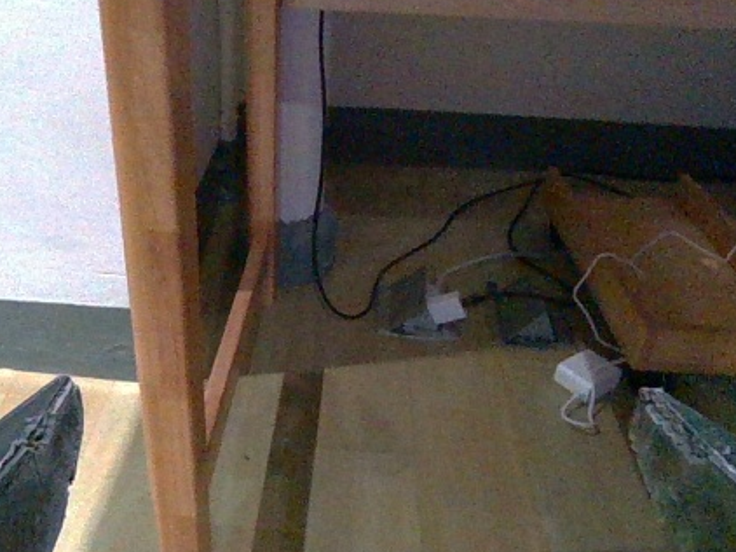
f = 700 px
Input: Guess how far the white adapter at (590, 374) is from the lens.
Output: 0.944 m.
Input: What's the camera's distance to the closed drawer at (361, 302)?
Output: I don't see a closed drawer.
